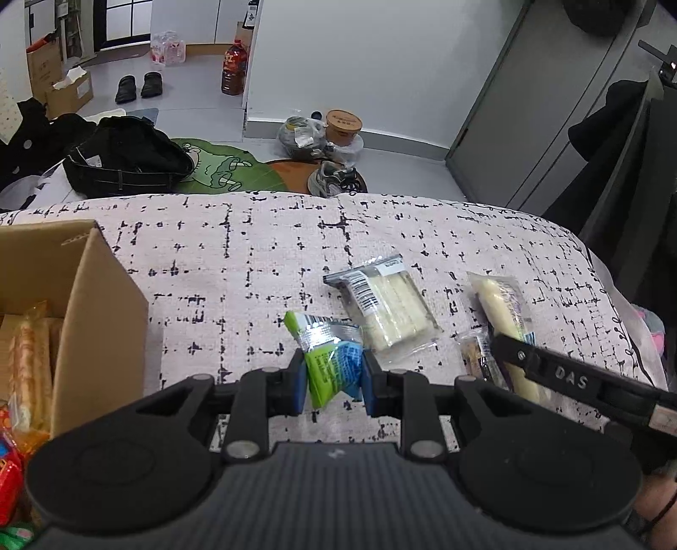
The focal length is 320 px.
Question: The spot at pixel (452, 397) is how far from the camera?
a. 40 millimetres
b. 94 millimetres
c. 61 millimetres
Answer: b

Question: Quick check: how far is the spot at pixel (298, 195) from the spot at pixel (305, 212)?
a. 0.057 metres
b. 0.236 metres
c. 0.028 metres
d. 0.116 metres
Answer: c

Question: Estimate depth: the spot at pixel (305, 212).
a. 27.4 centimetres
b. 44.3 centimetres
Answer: a

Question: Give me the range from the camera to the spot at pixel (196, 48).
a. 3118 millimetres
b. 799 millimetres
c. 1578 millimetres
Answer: c

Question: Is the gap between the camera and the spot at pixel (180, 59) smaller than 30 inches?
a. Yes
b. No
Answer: b

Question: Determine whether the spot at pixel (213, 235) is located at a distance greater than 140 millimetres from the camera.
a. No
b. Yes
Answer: b

